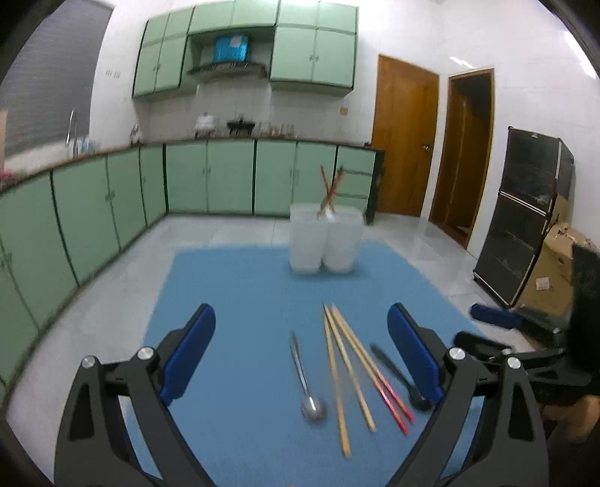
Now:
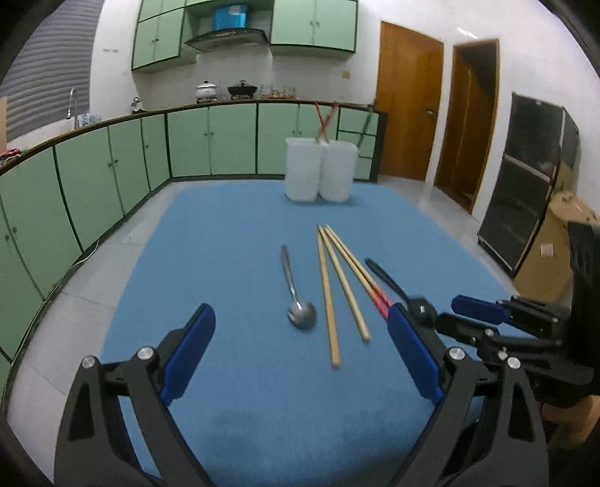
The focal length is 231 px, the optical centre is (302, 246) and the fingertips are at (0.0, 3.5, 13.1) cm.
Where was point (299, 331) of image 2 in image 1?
[313, 426]
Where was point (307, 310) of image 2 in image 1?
[319, 407]
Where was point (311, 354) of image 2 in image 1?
[325, 446]
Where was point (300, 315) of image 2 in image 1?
[314, 413]
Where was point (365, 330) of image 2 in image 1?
[370, 420]
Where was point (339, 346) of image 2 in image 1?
[349, 436]
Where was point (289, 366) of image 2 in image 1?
[306, 455]
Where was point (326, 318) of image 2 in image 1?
[336, 407]
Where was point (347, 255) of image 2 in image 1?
[353, 342]
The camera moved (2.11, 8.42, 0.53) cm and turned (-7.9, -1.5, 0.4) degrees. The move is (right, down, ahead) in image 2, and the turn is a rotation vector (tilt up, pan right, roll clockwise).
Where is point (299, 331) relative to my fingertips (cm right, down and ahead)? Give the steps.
Same point in image 1: (313, 426)
Lens distortion: too large to triangulate
Estimated depth ≈ 22.0 cm
Right of the camera ≈ -0.3 cm
Down from the camera ≈ 8.5 cm
From the fingertips = (right, down, depth) − fingertips = (-0.3, 8.5, 22.0) − (0.0, 3.5, 13.1) = (-0.3, 5.0, 8.9) cm
Between the fingers? no
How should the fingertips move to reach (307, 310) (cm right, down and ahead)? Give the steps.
Same point in image 1: (319, 407)
Lens distortion: too large to triangulate
Estimated depth ≈ 23.5 cm
Right of the camera ≈ 0.5 cm
Down from the camera ≈ 6.7 cm
From the fingertips = (right, down, depth) − fingertips = (0.5, 6.7, 23.5) − (0.0, 3.5, 13.1) = (0.5, 3.2, 10.4) cm
Between the fingers? no
